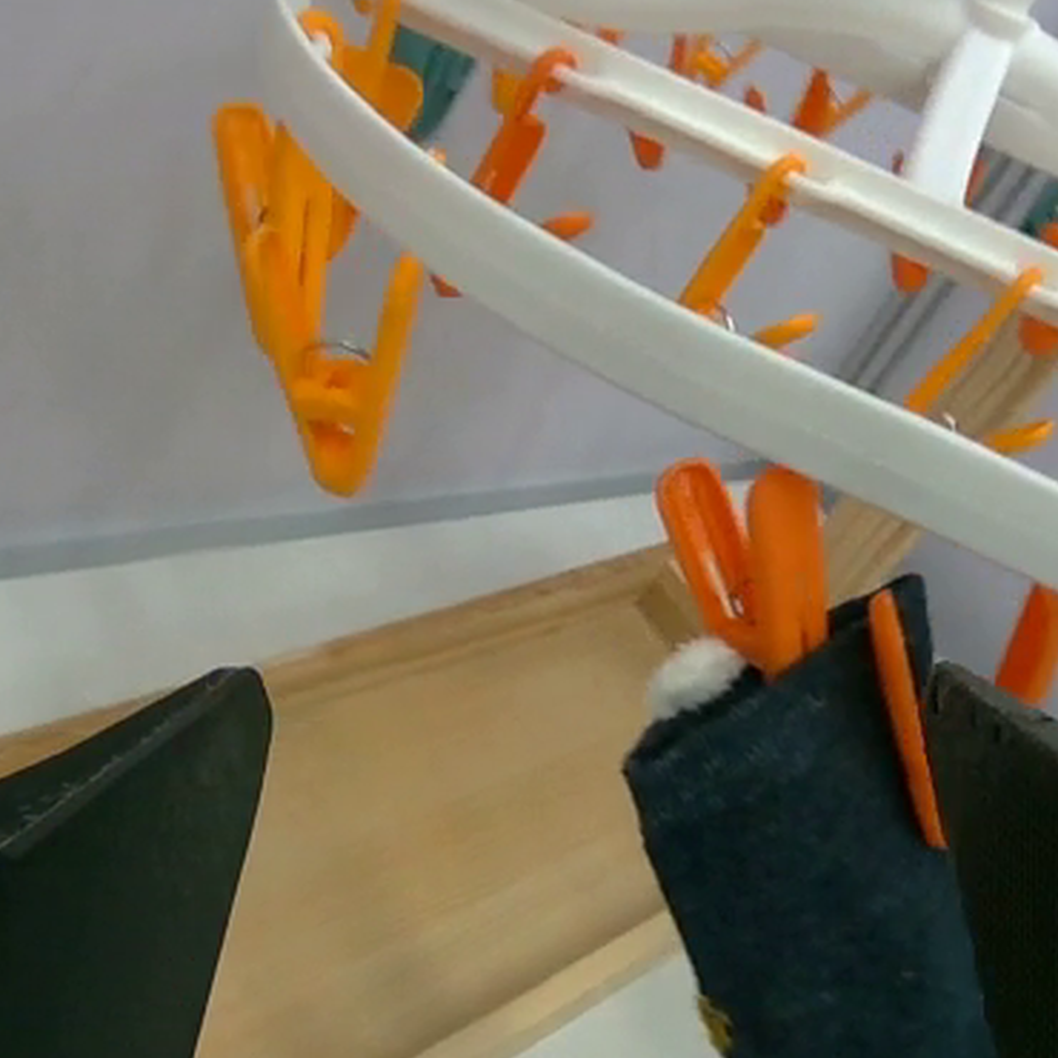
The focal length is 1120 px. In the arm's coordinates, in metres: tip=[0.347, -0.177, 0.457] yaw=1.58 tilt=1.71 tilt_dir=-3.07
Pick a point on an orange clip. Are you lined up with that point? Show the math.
Orange clip: pixel (753, 576)
Where the gripper would land if lowered straight down: below the image
Gap right in the image ≈ 0.038 m
Gap up in the image ≈ 0.053 m
Image right, in the arm's axes = (cos(yaw), sin(yaw)) = (cos(1.58), sin(1.58)) = (-0.009, 1.000)
Image up, in the arm's axes = (-sin(yaw), cos(yaw)) = (-1.000, -0.009)
Move = gap right * image right + gap up * image up = 0.038 * (-0.009, 1.000) + 0.053 * (-1.000, -0.009) = (-0.053, 0.038) m
Goal = tip + move = (0.347, -0.177) + (-0.053, 0.038) = (0.294, -0.139) m
Length of the move = sqrt((-0.053)^2 + 0.038^2) = 0.065 m
Lined up (within 0.02 m)? 0.065 >= 0.02, so no
